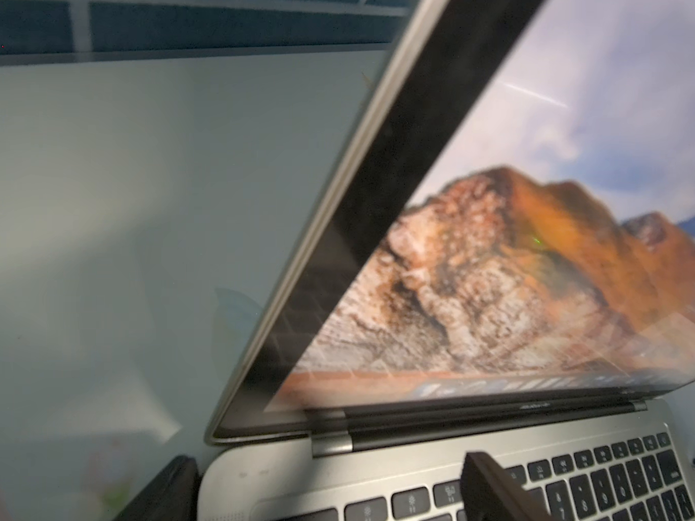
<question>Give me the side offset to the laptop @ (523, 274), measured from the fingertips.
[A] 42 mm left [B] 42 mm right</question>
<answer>[B] 42 mm right</answer>
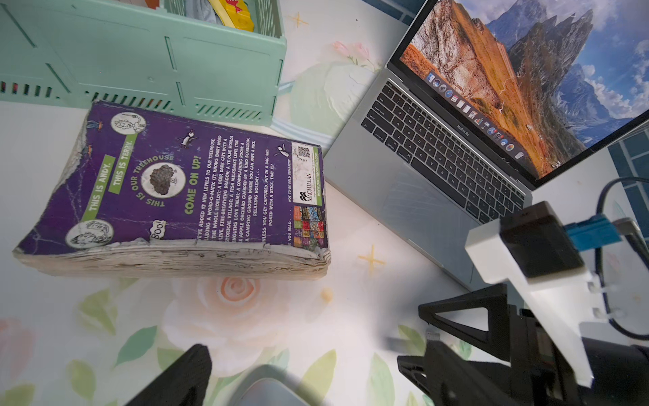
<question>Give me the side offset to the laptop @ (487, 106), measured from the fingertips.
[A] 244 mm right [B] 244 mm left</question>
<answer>[A] 244 mm right</answer>
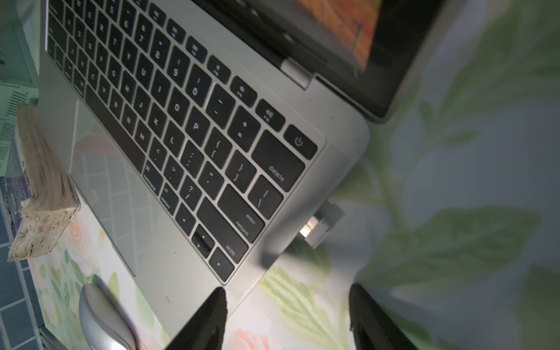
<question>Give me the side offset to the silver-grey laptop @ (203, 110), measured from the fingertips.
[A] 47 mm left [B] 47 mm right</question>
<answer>[A] 47 mm left</answer>
